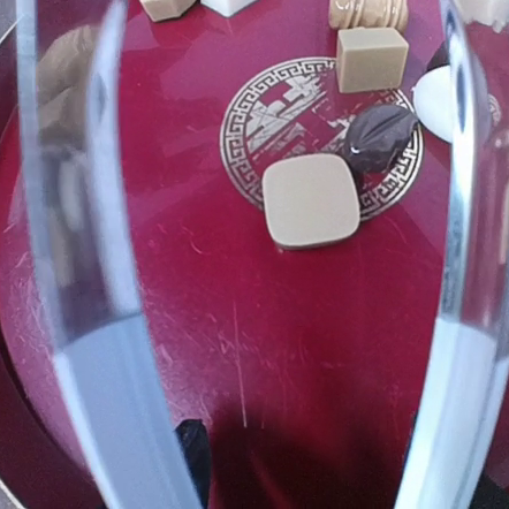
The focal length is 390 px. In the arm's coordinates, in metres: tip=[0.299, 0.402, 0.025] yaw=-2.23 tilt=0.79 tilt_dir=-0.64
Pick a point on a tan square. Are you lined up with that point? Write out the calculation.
Tan square: pixel (310, 195)
Spot straight below the gripper: (306, 434)
Error right in the picture ~ 0.003 m
Error up in the picture ~ 0.067 m
Picture right, in the arm's axes = (cos(yaw), sin(yaw)) = (cos(-2.23), sin(-2.23)) = (-0.612, -0.790)
Picture up, in the arm's axes = (-sin(yaw), cos(yaw)) = (0.790, -0.612)
Move = error right * picture right + error up * picture up = 0.003 * (-0.612, -0.790) + 0.067 * (0.790, -0.612) = (0.051, -0.043) m
New position = tip + move = (0.299, 0.402) + (0.051, -0.043) = (0.350, 0.359) m
Distance to move = sqrt(0.051**2 + (-0.043)**2) = 0.067 m
Lined up (within 0.02 m)? 0.067 >= 0.02, so no
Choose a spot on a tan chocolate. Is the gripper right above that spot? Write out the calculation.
Tan chocolate: pixel (371, 54)
Spot straight below the gripper: (306, 434)
Error right in the picture ~ 0.025 m
Error up in the picture ~ 0.115 m
Picture right, in the arm's axes = (cos(yaw), sin(yaw)) = (cos(-2.23), sin(-2.23)) = (-0.612, -0.790)
Picture up, in the arm's axes = (-sin(yaw), cos(yaw)) = (0.790, -0.612)
Move = error right * picture right + error up * picture up = 0.025 * (-0.612, -0.790) + 0.115 * (0.790, -0.612) = (0.076, -0.090) m
New position = tip + move = (0.299, 0.402) + (0.076, -0.090) = (0.375, 0.312) m
Distance to move = sqrt(0.076**2 + (-0.090)**2) = 0.118 m
Lined up (within 0.02 m)? 0.118 >= 0.02, so no
